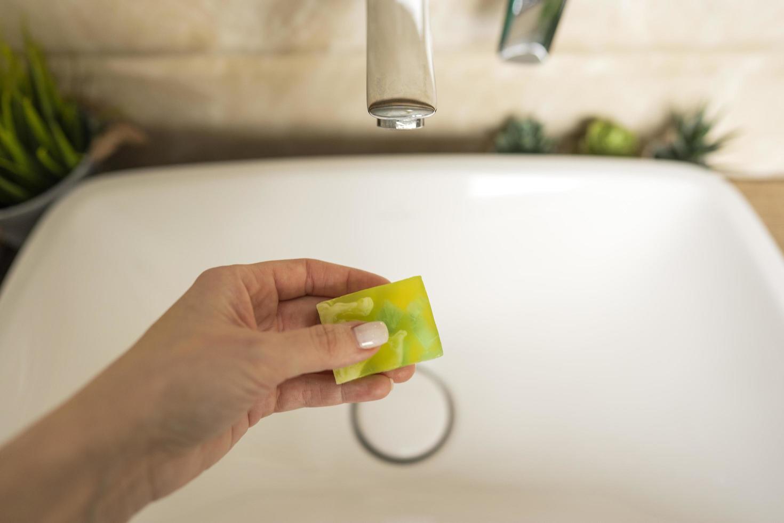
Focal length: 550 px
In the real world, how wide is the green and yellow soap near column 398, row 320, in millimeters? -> 47 mm.
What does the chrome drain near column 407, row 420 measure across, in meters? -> 0.068 m.
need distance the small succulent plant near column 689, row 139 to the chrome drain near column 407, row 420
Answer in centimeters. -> 29.4 cm.
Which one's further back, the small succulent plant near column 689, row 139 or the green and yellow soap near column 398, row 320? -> The small succulent plant.
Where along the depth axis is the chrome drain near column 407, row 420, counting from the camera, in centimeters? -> 37.0 cm.
